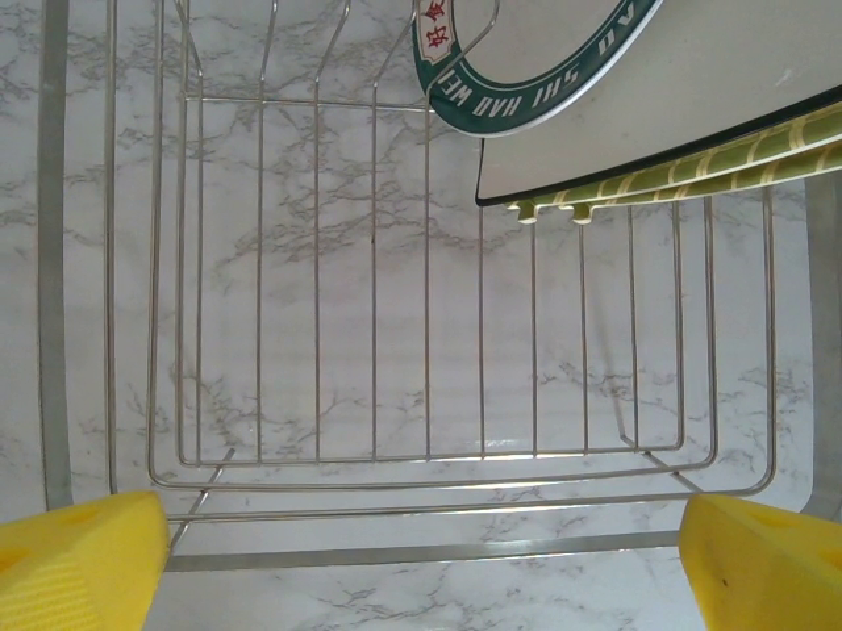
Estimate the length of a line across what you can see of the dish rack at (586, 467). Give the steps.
Actual size: about 38.9 cm
Edges: (149, 285), (776, 285)
Apparent size = 776 - 149 = 627 px
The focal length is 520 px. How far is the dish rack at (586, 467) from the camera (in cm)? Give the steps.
Distance = focal length * actual size / apparent size = 520 * 38.9 / 627 = 32.3 cm
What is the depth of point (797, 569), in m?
0.07
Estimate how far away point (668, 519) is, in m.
0.32
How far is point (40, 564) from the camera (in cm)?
6.6
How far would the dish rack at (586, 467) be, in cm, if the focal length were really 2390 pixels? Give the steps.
Distance = focal length * actual size / apparent size = 2390 * 38.9 / 627 = 148.3 cm
